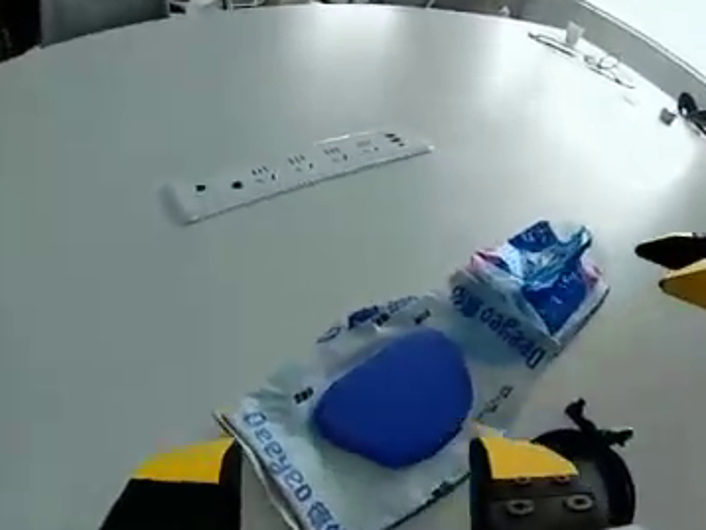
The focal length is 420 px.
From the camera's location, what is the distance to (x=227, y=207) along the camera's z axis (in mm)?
345

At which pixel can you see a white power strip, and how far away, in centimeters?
(296,168), 39.8 centimeters

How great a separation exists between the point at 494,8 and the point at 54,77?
2.133 m

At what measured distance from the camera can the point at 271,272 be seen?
31.0 centimetres

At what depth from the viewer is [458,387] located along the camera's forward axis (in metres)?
0.262

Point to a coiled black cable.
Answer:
[624, 489]

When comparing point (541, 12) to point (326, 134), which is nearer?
point (326, 134)

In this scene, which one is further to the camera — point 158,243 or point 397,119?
point 397,119

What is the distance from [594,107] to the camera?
0.766 metres

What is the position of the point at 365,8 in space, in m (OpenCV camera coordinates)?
(0.031, -0.643, 0.903)

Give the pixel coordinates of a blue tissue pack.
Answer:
(535, 272)

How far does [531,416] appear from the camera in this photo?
26.5 cm

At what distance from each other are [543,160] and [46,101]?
69.7cm

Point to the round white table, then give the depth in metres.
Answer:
(68, 304), 0.254 metres

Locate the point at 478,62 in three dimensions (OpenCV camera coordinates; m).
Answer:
(0.258, -0.419, 0.759)

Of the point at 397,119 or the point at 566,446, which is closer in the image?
the point at 566,446

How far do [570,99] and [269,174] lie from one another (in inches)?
27.93

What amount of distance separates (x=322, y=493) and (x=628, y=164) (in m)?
0.707

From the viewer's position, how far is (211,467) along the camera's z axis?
89 millimetres

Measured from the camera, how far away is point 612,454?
0.238 metres

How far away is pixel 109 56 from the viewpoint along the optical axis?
1.750 feet
